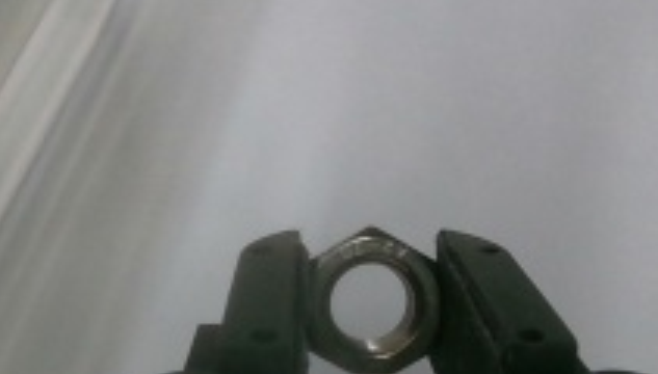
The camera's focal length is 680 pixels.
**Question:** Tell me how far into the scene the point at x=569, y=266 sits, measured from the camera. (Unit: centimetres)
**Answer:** 16.5 centimetres

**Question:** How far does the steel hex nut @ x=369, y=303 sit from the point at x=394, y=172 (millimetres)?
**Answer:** 33 millimetres

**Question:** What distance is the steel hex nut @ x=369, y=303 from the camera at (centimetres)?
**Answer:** 15.1 centimetres

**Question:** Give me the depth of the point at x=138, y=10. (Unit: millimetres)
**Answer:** 164 millimetres

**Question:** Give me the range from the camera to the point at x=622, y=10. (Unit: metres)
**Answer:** 0.191 metres

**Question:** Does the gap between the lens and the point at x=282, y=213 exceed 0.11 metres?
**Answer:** Yes

